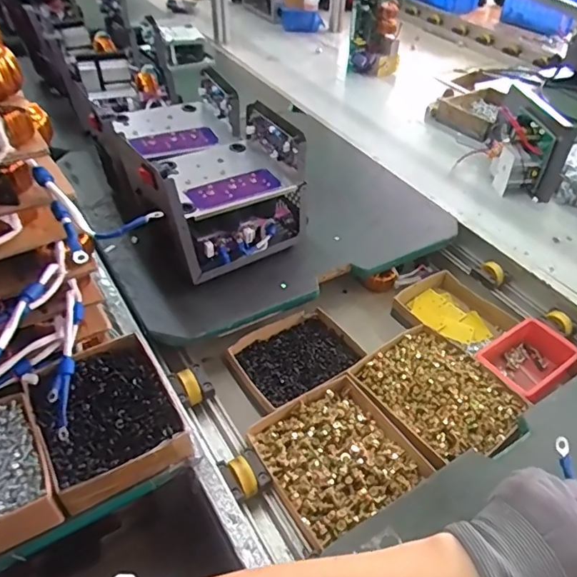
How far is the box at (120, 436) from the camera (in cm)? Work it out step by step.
Edge pixels: (49, 461), (177, 398)
Physical span: about 16.0 cm
Span in the image = sqrt((177 - 49)^2 + (461 - 398)^2) = 143 px
Focal length: about 500 px
Depth = focal length * physical span / span in the image = 500 * 16.0 / 143 = 55.9 cm
